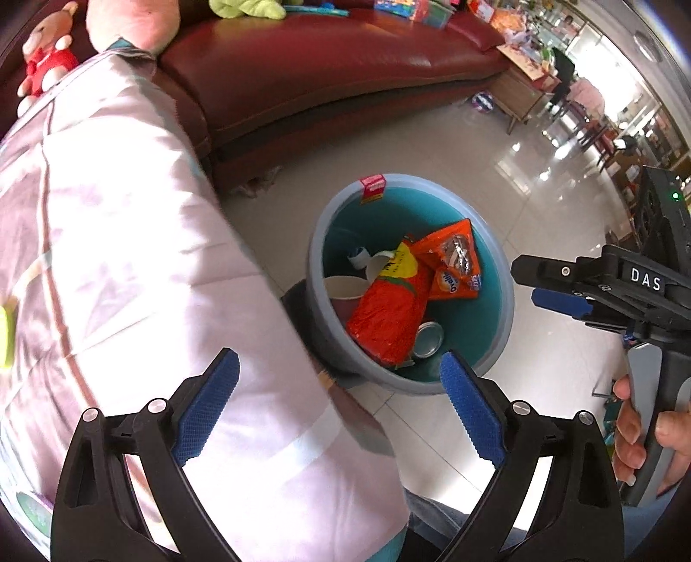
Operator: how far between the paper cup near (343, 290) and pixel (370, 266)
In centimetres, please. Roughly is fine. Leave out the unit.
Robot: 5
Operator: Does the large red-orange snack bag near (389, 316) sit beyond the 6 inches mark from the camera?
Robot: yes
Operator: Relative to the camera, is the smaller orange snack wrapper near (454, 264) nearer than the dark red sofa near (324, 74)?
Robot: yes
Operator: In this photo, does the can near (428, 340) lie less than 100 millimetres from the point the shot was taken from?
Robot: no
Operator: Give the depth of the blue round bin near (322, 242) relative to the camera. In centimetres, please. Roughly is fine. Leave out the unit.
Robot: 23
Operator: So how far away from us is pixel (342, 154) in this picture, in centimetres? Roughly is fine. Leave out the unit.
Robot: 84
